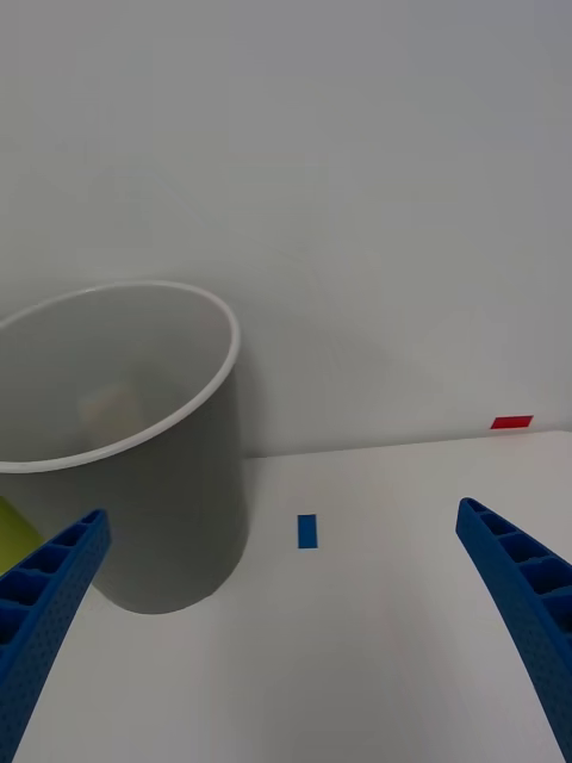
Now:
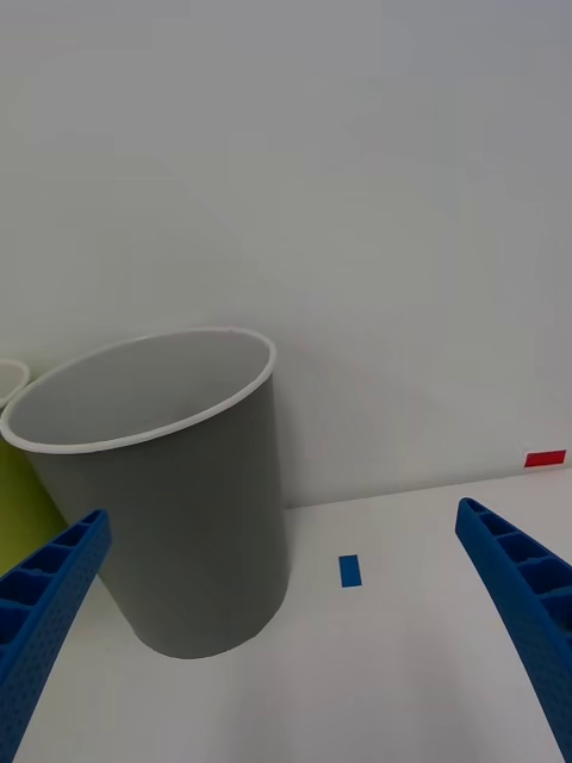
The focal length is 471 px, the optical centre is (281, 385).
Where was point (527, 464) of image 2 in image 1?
[494, 426]
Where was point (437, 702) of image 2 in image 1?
[375, 671]
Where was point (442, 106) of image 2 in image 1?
[462, 27]
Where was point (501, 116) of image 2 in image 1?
[533, 46]
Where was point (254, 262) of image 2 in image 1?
[219, 211]
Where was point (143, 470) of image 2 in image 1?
[85, 486]
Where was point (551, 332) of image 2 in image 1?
[541, 303]
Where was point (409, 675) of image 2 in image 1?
[352, 643]
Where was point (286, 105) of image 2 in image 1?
[263, 10]
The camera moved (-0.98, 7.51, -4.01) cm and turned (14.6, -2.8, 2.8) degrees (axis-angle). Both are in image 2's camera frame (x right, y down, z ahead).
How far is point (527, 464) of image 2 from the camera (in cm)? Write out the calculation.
Match in image 1: (494, 426)
Lens distortion: small
Corrected for the turn = (494, 426) rotated by (-14.6, 2.8, -2.8) degrees = (540, 543)
Parallax in y = 543 - 464 = 79 px
Pixels from centre = 543 - 385 = 158 px
Depth = (focal length · move down - pixels from centre · move ahead) / parallax = (471 · 7.51 - 158 · (-4.01)) / 79 = (3537.21 - (-633.58)) / 79 = 4170.79 / 79 = 52.8 cm
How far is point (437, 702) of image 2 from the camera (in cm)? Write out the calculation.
Match in image 1: (375, 671)
Lens distortion: too large to triangulate
Depth by eye ≈ 32.8 cm
